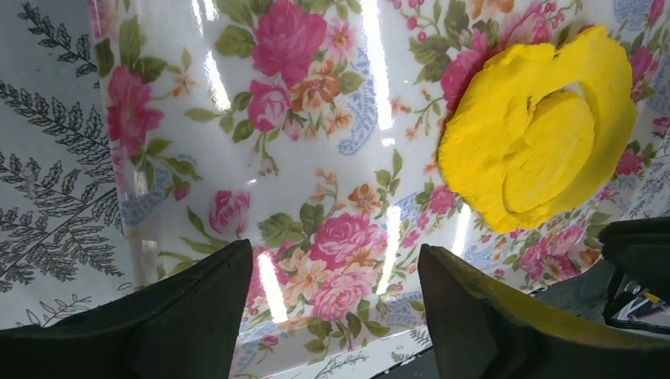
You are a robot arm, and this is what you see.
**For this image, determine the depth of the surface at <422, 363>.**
about 0.267 m

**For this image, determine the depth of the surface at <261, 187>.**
about 0.149 m

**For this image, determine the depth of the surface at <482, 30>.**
about 0.161 m

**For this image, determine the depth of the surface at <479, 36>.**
about 0.162 m

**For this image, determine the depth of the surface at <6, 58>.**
about 0.103 m

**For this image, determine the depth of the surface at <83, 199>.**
about 0.125 m

